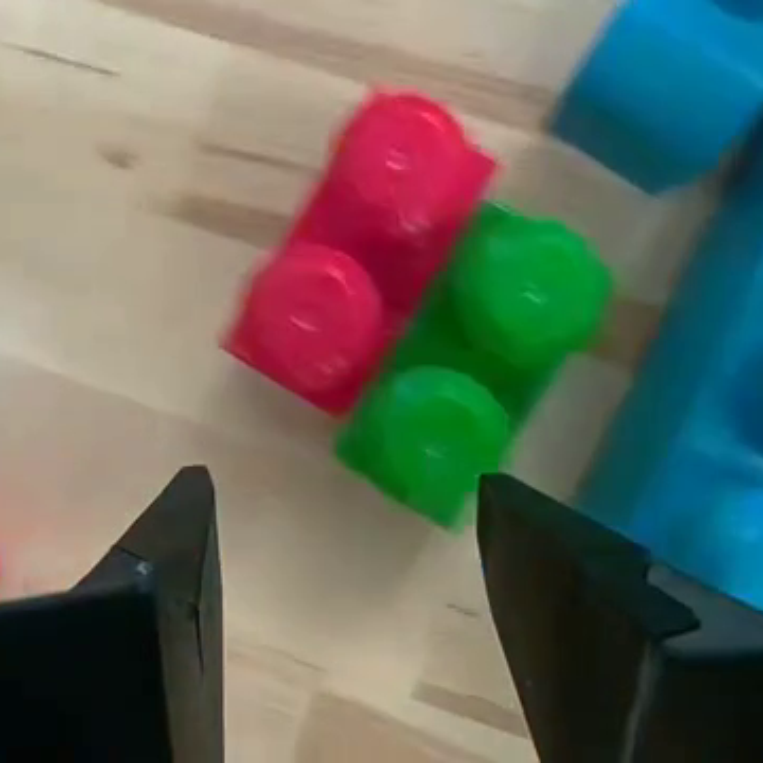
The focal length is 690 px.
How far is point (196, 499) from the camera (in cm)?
9.0
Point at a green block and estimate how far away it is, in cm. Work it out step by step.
Location: (520, 297)
Opposite edges: (396, 499), (565, 227)
Size in pixels = sqrt((565 - 396)^2 + (499 - 227)^2) = 320 px
Actual size: about 5.8 cm
Depth = focal length * actual size / size in pixels = 690 * 5.8 / 320 = 12.5 cm
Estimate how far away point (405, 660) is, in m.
0.165
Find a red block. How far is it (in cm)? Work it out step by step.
Location: (340, 285)
Opposite edges: (280, 384), (446, 113)
Size in pixels = sqrt((446 - 280)^2 + (384 - 113)^2) = 318 px
Actual size: about 5.9 cm
Depth = focal length * actual size / size in pixels = 690 * 5.9 / 318 = 12.8 cm
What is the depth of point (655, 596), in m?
0.064
